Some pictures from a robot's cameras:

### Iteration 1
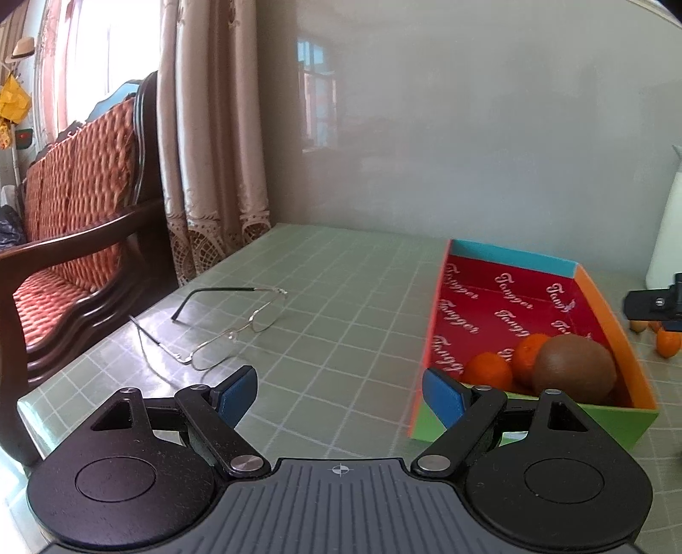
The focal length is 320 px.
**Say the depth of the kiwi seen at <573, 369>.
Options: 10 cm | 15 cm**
15 cm

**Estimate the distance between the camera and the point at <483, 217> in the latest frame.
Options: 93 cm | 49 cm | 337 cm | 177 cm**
49 cm


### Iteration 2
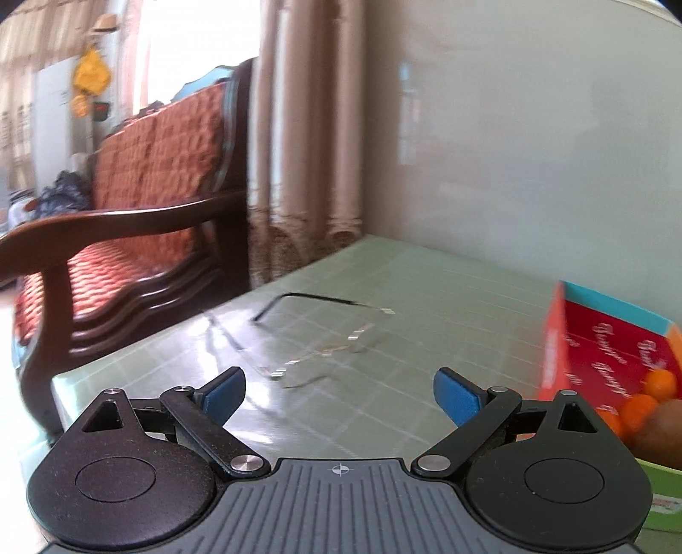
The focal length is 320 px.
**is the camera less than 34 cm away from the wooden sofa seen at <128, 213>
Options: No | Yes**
No

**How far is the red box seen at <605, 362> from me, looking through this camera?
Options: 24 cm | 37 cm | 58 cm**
24 cm

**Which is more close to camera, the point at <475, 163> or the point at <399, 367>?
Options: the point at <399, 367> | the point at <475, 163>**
the point at <399, 367>

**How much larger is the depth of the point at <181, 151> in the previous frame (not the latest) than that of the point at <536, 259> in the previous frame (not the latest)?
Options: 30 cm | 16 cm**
16 cm

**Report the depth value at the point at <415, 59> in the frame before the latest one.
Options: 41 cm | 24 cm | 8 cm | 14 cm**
41 cm

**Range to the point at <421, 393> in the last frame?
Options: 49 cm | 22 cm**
22 cm

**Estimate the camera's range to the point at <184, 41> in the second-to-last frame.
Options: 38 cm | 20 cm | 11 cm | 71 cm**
38 cm

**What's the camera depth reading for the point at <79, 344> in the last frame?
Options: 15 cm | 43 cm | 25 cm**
43 cm

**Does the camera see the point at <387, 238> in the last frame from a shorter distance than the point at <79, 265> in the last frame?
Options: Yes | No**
Yes

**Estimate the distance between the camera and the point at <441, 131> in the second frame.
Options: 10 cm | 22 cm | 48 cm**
48 cm

